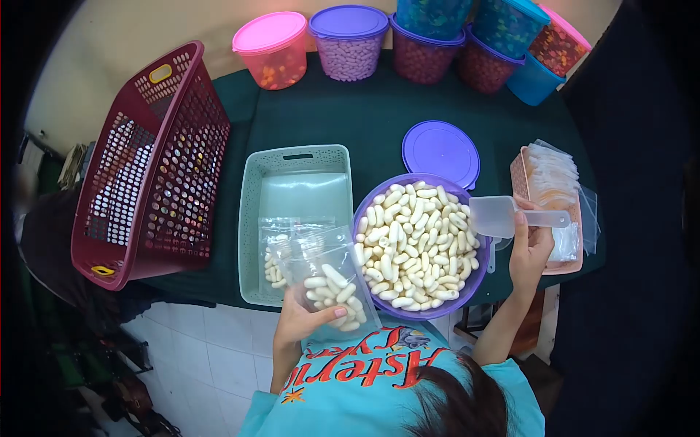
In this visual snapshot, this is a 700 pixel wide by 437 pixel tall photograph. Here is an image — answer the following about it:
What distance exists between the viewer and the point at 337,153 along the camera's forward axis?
0.470m

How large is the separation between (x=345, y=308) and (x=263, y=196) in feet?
1.153

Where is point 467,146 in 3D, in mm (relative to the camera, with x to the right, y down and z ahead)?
(284, -165, 501)

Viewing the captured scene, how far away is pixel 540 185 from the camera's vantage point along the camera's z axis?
387mm

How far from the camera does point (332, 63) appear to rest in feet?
1.673

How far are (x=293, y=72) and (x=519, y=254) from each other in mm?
716

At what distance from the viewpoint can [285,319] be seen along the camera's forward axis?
0.832 ft

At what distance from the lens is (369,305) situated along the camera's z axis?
0.893 ft

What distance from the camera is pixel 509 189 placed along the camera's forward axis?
48.2 cm

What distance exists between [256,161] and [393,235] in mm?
351

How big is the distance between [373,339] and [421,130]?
0.468m

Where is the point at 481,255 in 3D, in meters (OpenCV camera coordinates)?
(0.193, 0.068, 0.299)

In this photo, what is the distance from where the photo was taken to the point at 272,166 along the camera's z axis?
0.493m

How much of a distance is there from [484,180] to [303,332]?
0.524 metres

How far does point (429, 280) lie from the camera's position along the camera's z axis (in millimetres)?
296

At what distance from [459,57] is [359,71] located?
0.300 metres

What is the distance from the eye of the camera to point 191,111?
0.343 metres

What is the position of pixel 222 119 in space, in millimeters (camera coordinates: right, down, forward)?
(-372, -259, 508)
